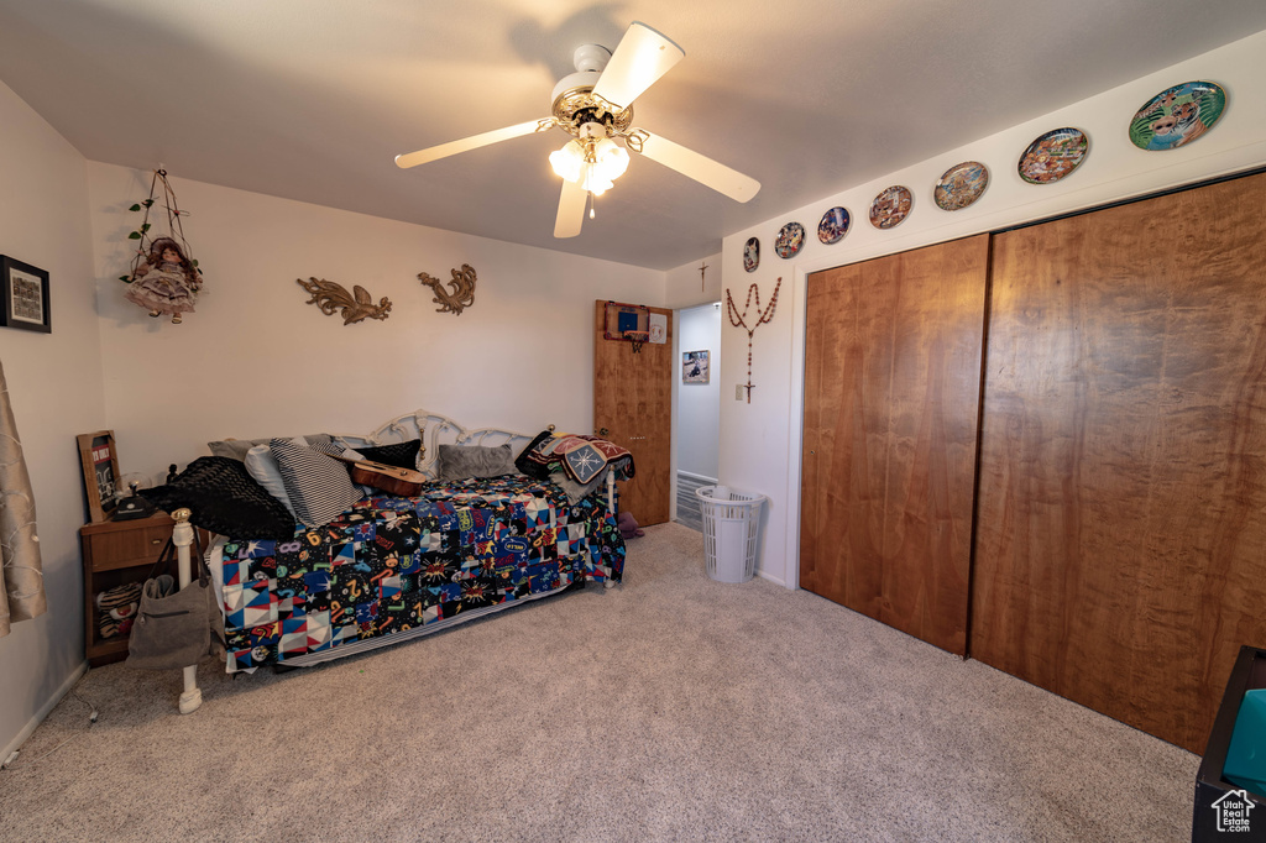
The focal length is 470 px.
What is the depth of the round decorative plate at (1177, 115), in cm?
167.2
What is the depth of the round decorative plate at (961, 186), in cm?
223.4
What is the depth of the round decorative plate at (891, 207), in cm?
249.2
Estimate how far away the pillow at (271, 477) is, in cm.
217.4
